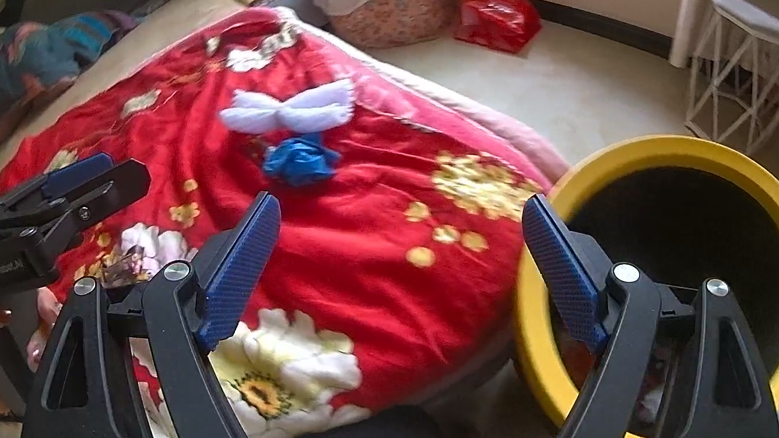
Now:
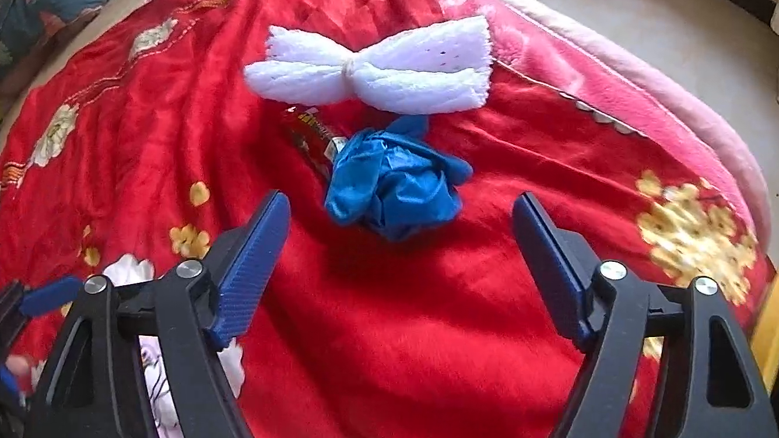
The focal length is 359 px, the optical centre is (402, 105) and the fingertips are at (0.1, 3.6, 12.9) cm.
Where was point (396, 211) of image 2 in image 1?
[296, 168]
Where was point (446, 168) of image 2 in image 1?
[325, 153]
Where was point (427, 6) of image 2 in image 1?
[327, 78]
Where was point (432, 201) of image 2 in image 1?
[314, 161]
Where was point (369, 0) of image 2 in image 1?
[294, 76]
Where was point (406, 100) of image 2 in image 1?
[306, 123]
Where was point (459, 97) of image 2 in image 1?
[329, 118]
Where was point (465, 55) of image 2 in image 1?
[336, 98]
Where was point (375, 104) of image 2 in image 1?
[290, 128]
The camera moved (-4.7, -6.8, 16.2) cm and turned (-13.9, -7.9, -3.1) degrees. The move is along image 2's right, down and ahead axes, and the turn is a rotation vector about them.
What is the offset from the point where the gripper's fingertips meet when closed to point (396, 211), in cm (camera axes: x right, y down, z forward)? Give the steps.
Match in image 1: (296, 168)
Lens distortion: small
Corrected for the turn = (296, 168) rotated by (13.9, 7.9, 3.1) degrees = (348, 75)
Disparity in y = 75 − 211 = -136 px
Pixels from centre = 75 − 105 = -30 px
Depth = (focal length × move down − pixels from centre × move ahead) ÷ disparity = (359 × (-6.8) − (-30) × 16.2) ÷ (-136) = (-2441.2 − (-486)) ÷ (-136) = -1955.2 ÷ (-136) = 14.4 cm
Right of the camera ≈ -0.2 cm
Down from the camera ≈ 4.4 cm
From the fingertips = (right, down, depth) − fingertips = (-0.2, 4.4, 14.4) − (0.1, 3.6, 12.9) = (-0.3, 0.8, 1.5) cm
If I closed now, would that point be between the fingertips? maybe
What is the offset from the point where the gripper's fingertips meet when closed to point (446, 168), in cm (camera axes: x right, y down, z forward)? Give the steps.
Match in image 1: (325, 153)
Lens distortion: small
Corrected for the turn = (325, 153) rotated by (13.9, 7.9, 3.1) degrees = (376, 62)
Disparity in y = 62 − 168 = -106 px
Pixels from centre = 62 − 105 = -43 px
Depth = (focal length × move down − pixels from centre × move ahead) ÷ disparity = (359 × (-6.8) − (-43) × 16.2) ÷ (-106) = (-2441.2 − (-696.6)) ÷ (-106) = -1744.6 ÷ (-106) = 16.5 cm
Right of the camera = (x − centre x) × depth ÷ focal length = (446 − 402) × 16.5 ÷ 359 = 2.0 cm
Down from the camera = (y − centre y) × depth ÷ focal length = (168 − 105) × 16.5 ÷ 359 = 2.9 cm
From the fingertips = (right, down, depth) − fingertips = (2.0, 2.9, 16.5) − (0.1, 3.6, 12.9) = (1.9, -0.7, 3.6) cm
If I closed now, would that point be between the fingertips? no
